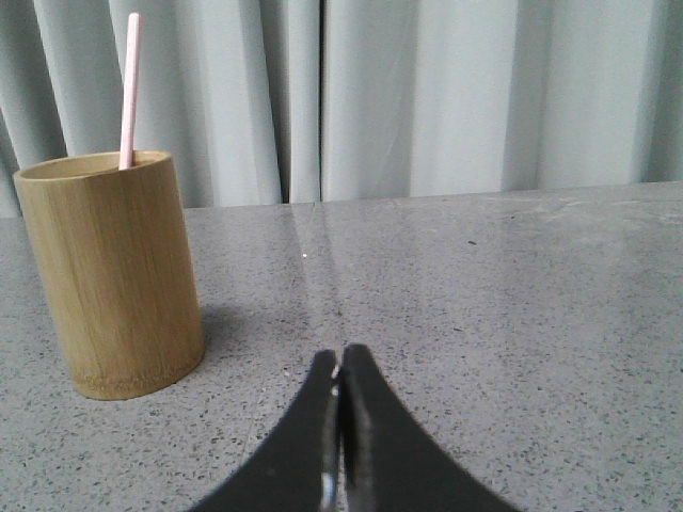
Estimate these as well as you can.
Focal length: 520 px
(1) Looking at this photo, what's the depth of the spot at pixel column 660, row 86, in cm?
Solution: 65.1 centimeters.
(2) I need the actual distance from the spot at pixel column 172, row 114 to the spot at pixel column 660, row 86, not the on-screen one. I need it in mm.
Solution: 611 millimeters.
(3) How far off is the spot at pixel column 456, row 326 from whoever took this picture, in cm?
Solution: 35.3 centimeters.
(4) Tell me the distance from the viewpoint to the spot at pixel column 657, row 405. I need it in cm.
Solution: 26.5 centimeters.
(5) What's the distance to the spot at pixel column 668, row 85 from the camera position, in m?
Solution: 0.654 meters.
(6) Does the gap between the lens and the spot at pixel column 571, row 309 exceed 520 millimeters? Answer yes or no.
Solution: No.
